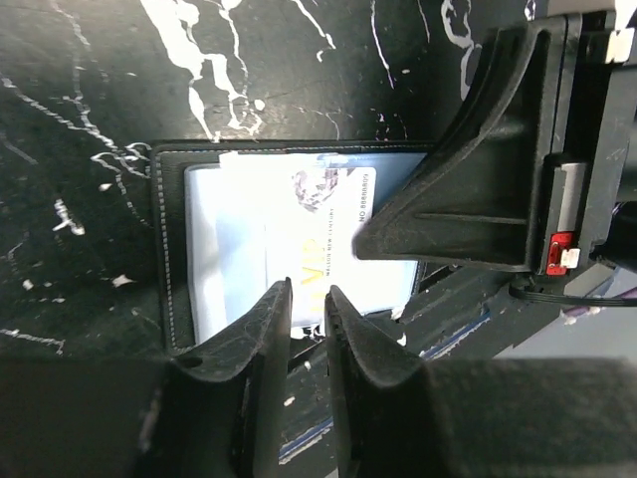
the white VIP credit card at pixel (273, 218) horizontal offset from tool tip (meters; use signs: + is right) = -0.017
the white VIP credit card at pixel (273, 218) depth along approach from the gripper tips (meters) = 0.046
